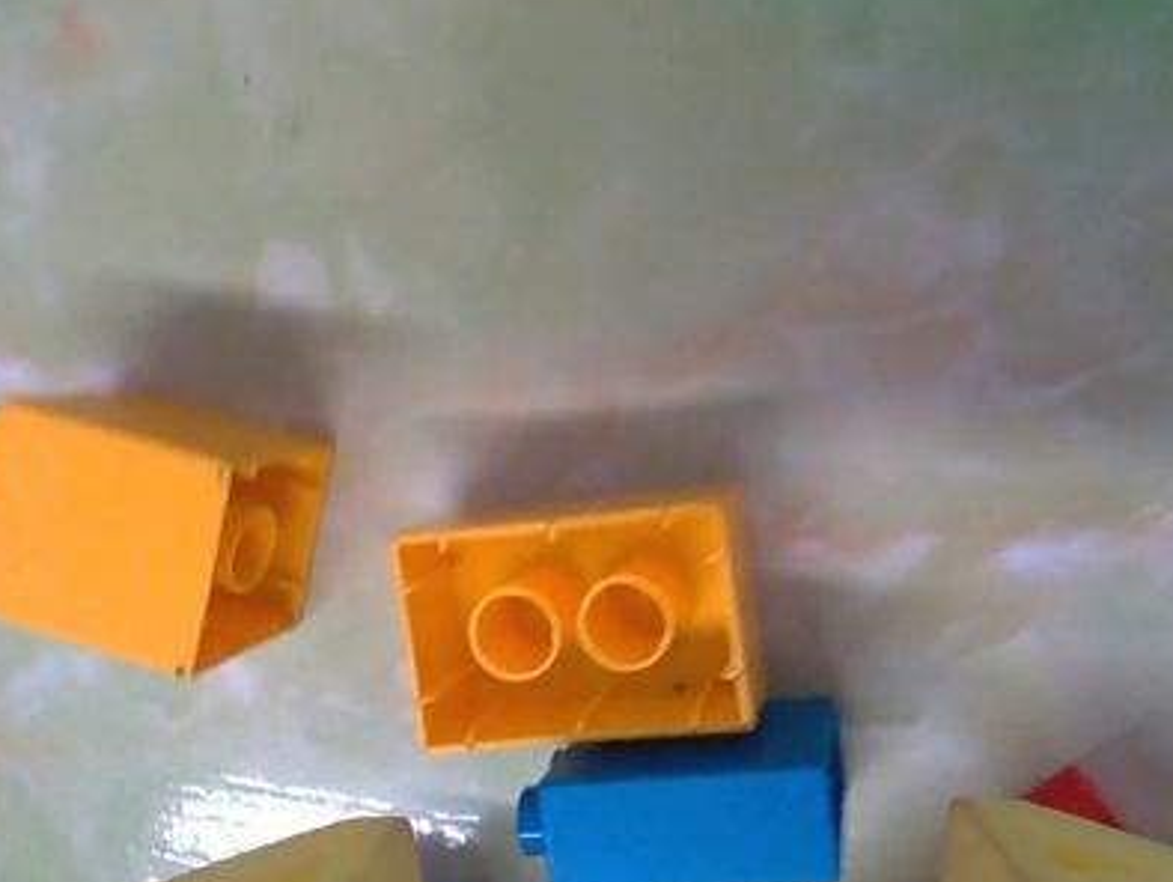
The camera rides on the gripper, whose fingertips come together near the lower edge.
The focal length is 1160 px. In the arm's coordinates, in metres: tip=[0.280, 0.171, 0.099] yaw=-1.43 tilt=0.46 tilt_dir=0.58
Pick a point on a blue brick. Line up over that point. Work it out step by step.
Blue brick: at (686, 797)
Spot straight below the gripper: (793, 635)
Gap right in the picture: about -0.011 m
Gap up in the picture: about -0.016 m
Picture right, in the arm's axes = (cos(yaw), sin(yaw)) = (cos(-1.43), sin(-1.43)) = (0.140, -0.990)
Picture up, in the arm's axes = (-sin(yaw), cos(yaw)) = (0.990, 0.140)
Move = gap right * picture right + gap up * picture up = -0.011 * (0.140, -0.990) + (-0.016) * (0.990, 0.140) = (-0.017, 0.009) m
Target = tip + move = (0.280, 0.171) + (-0.017, 0.009) = (0.263, 0.180) m
Length of the move = sqrt((-0.017)^2 + 0.009^2) = 0.019 m
Lined up before moving (within 0.02 m)? 0.019 < 0.02, so yes
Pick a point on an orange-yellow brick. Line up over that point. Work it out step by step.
Orange-yellow brick: at (576, 624)
Spot straight below the gripper: (793, 635)
Gap right in the picture: about -0.029 m
Gap up in the picture: about 0.005 m
Picture right, in the arm's axes = (cos(yaw), sin(yaw)) = (cos(-1.43), sin(-1.43)) = (0.140, -0.990)
Picture up, in the arm's axes = (-sin(yaw), cos(yaw)) = (0.990, 0.140)
Move = gap right * picture right + gap up * picture up = -0.029 * (0.140, -0.990) + 0.005 * (0.990, 0.140) = (0.001, 0.029) m
Target = tip + move = (0.280, 0.171) + (0.001, 0.029) = (0.281, 0.200) m
Length of the move = sqrt(0.001^2 + 0.029^2) = 0.029 m
Lined up before moving (within 0.02 m)? 0.029 >= 0.02, so no
